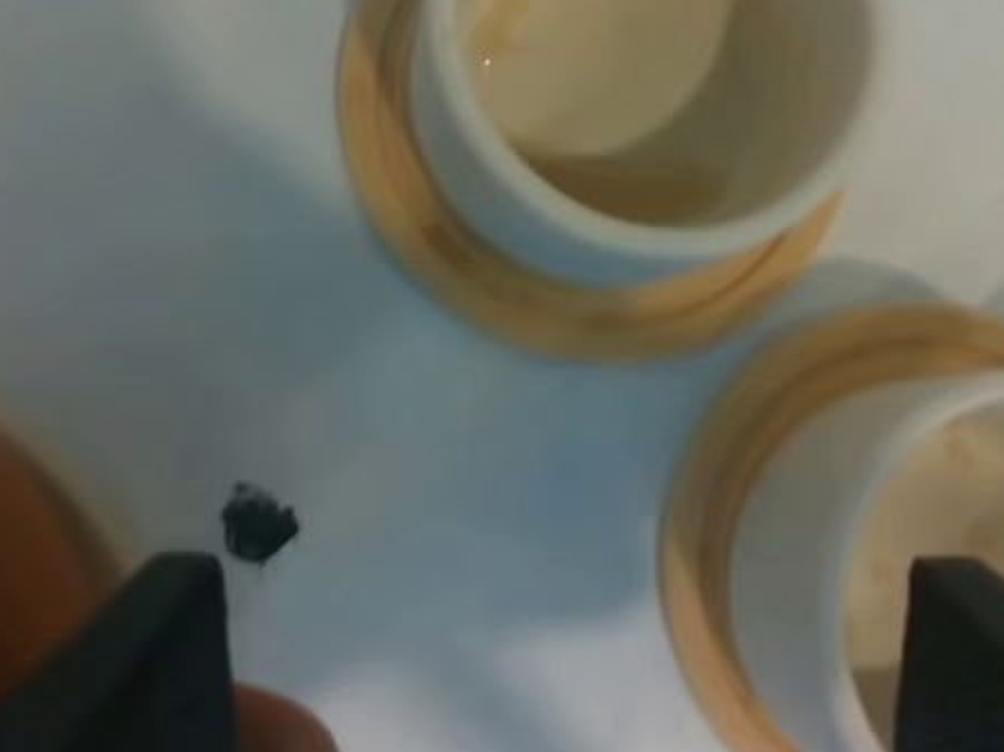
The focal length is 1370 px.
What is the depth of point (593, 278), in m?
0.175
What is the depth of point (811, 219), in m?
0.196
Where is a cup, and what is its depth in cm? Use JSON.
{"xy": [647, 84], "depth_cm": 18.9}
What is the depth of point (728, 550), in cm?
18.4
